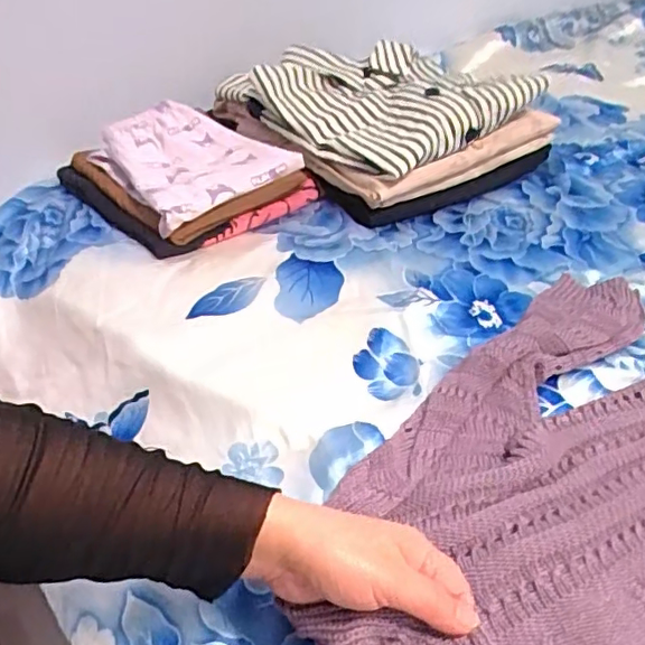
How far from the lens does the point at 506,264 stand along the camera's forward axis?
71.8 centimetres

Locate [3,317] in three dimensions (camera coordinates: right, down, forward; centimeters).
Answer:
(-34.8, -0.6, 71.3)

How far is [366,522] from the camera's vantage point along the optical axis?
39.6cm

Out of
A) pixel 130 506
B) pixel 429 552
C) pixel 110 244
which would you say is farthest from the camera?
pixel 110 244

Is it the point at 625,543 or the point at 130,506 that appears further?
the point at 625,543

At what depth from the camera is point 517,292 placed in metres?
0.681

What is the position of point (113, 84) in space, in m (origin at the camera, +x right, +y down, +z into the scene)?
(-0.271, -0.309, 0.847)

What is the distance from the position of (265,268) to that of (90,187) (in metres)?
0.285

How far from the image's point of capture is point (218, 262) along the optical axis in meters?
0.714

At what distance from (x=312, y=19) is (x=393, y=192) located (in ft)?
1.207

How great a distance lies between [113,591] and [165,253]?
0.354 m

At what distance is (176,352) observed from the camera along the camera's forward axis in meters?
0.602

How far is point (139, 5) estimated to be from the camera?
0.658m

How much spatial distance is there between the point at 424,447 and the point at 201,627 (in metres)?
0.210

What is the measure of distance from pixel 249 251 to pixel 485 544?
16.83 inches

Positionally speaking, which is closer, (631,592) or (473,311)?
(631,592)

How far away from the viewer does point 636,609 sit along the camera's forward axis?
0.397 m

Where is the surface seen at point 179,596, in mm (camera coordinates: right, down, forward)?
(-107, 206, 490)

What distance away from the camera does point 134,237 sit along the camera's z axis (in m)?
0.729

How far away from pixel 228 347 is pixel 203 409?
7.9 cm

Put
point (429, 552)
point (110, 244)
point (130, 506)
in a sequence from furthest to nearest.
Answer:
point (110, 244) → point (429, 552) → point (130, 506)

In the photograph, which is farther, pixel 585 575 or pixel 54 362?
pixel 54 362

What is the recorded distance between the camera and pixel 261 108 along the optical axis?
2.977ft
